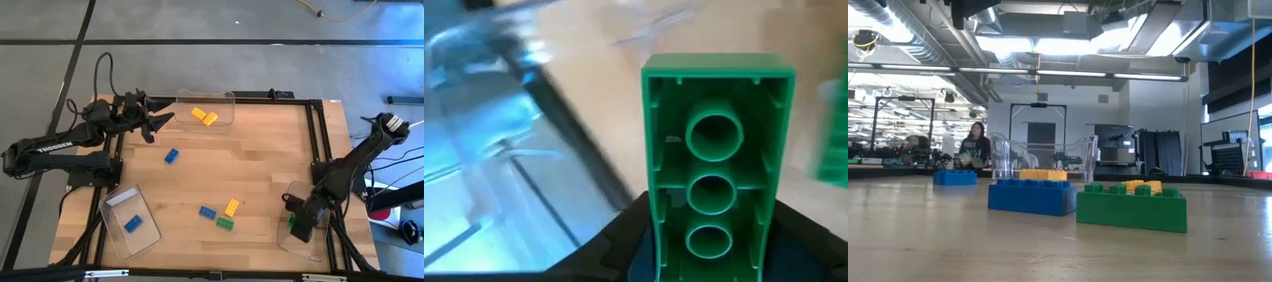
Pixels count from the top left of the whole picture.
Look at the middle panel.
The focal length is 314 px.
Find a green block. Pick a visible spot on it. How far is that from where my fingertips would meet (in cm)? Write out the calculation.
Where the fingertips would meet: pixel (707, 202), depth ~ 10.9 cm
Green block: pixel (714, 170), depth ~ 7.6 cm
Ahead = object depth - fingertip depth = 7.6 - 10.9 = -3.3 cm
Right of the fingertips ~ -0.1 cm
Down from the fingertips ~ -1.3 cm
Total distance = sqrt(ahead**2 + right**2 + down**2) = sqrt((-3.3)**2 + (-0.1)**2 + (-1.3)**2) = 3.5 cm
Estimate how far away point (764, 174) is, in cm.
7.9
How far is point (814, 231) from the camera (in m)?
0.073
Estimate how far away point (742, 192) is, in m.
0.089
